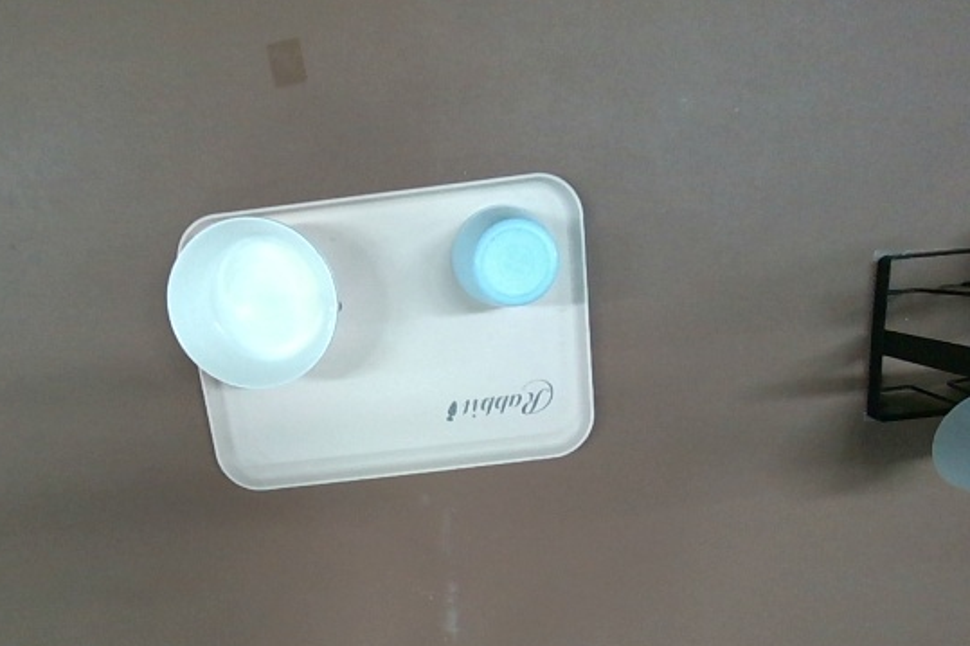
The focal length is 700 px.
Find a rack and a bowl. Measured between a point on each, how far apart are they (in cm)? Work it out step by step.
Rack: at (915, 337), depth ≈ 49.7 cm
Bowl: at (252, 303), depth ≈ 52.4 cm
Gap across the image ≈ 48.2 cm
Depth gap = 52.4 - 49.7 = 2.7 cm
Straight-line distance = √(gap across the image² + depth gap²) = √(48.2² + 2.7²) = 48.3 cm
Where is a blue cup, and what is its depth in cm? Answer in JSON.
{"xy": [510, 260], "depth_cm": 44.5}
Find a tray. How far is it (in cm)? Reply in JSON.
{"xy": [411, 423], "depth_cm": 56.6}
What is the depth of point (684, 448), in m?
0.571
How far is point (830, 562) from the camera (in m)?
0.596
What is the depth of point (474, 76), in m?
0.498
